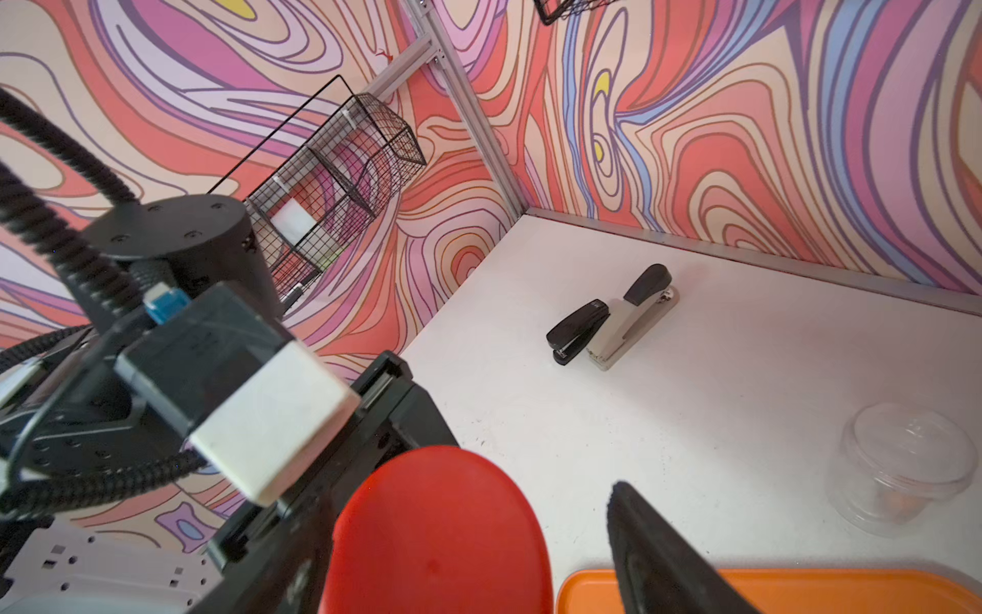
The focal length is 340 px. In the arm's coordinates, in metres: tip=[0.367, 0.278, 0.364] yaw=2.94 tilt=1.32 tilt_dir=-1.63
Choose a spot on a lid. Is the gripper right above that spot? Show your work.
Lid: pixel (441, 531)
Going straight down, the gripper lands at: (487, 511)
Offset right in the image: about -0.011 m
Offset up in the image: about -0.005 m
Image right, in the arm's axes = (cos(yaw), sin(yaw)) = (cos(2.94), sin(2.94)) = (-0.980, 0.200)
Image up, in the arm's axes = (-sin(yaw), cos(yaw)) = (-0.200, -0.980)
Move = offset right * image right + offset up * image up = -0.011 * (-0.980, 0.200) + (-0.005) * (-0.200, -0.980) = (0.012, 0.003) m
New position = tip + move = (0.367, 0.278) + (0.012, 0.003) = (0.379, 0.281) m
Length of the move = sqrt(0.012^2 + 0.003^2) = 0.012 m
Lined up (within 0.02 m)? 0.012 < 0.02, so yes
